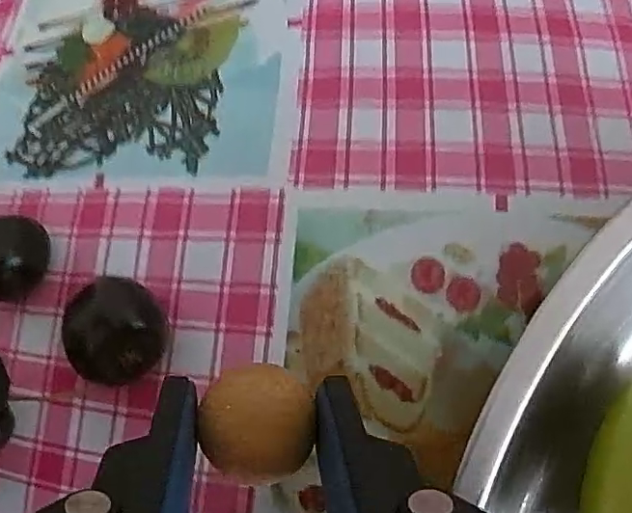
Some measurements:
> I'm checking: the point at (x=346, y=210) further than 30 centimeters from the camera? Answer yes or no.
No
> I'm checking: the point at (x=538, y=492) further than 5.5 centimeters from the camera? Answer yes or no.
Yes
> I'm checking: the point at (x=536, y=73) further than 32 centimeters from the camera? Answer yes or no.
No
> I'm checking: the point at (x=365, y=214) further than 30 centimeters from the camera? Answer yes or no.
No
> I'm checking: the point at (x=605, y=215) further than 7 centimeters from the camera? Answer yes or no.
Yes
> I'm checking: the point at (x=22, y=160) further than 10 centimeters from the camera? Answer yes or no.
Yes
